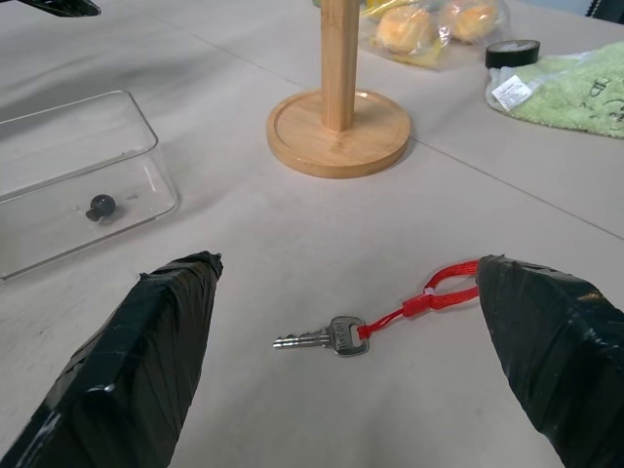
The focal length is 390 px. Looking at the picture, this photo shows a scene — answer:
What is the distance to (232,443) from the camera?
17.4 centimetres

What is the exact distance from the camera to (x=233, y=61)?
47.1cm

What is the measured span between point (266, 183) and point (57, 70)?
1.144 feet

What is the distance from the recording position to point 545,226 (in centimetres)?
26.6

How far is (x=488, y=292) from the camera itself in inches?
3.74

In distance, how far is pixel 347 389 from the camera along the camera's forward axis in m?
0.191

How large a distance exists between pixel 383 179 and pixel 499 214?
88mm

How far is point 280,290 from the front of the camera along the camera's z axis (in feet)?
0.772

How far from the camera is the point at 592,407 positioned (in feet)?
0.200

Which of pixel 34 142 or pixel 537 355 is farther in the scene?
pixel 34 142

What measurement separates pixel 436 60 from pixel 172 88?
0.298m

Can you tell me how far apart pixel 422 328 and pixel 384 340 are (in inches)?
0.91

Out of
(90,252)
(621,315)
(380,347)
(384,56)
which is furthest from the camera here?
(384,56)

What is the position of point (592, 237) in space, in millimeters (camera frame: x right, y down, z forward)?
(193, 2, 258)

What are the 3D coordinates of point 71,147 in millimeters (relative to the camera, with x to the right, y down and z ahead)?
(-214, -78, 346)

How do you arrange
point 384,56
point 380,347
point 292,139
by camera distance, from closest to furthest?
point 380,347
point 292,139
point 384,56

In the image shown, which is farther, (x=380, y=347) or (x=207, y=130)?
(x=207, y=130)

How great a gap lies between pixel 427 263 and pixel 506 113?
0.215 metres

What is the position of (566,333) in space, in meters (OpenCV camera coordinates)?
(0.045, 0.017, 0.065)

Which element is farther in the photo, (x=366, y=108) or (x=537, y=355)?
(x=366, y=108)

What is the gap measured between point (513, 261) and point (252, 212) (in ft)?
0.714

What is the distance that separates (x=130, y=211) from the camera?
289 millimetres

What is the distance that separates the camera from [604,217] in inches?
10.64
